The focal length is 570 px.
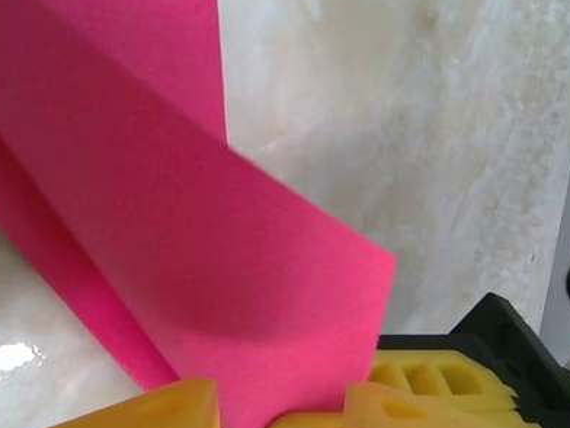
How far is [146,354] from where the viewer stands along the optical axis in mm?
129

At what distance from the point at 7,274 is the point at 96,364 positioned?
32 millimetres

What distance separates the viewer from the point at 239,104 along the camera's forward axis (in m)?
0.142

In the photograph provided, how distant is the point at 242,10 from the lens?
13.4 cm

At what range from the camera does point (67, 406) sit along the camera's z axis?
119mm

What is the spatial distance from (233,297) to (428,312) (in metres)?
0.211

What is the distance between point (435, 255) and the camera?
0.285 m

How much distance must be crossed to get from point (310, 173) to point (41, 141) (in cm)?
9.5

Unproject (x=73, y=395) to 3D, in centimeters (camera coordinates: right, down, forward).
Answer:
(-4.4, 3.8, 11.9)

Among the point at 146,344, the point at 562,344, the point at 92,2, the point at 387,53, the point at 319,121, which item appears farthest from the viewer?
the point at 562,344

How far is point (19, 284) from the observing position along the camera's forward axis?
4.08 inches

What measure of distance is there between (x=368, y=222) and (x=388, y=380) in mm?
86

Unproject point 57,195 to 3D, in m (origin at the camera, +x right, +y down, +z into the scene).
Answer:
(-0.038, -0.003, 0.096)

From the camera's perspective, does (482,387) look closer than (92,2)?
No

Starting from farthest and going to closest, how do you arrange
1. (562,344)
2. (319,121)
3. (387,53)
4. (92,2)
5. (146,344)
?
(562,344), (387,53), (319,121), (146,344), (92,2)

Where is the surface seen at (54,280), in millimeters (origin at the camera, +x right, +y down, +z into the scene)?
(-43, 12, 107)

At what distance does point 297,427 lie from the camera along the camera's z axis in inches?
4.51

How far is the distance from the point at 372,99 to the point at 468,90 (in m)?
0.099

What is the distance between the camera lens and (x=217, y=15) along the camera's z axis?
12.7cm

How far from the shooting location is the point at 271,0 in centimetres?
14.2

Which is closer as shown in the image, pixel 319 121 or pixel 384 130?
pixel 319 121

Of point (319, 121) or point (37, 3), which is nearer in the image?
point (37, 3)

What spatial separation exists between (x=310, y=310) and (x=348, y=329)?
10mm
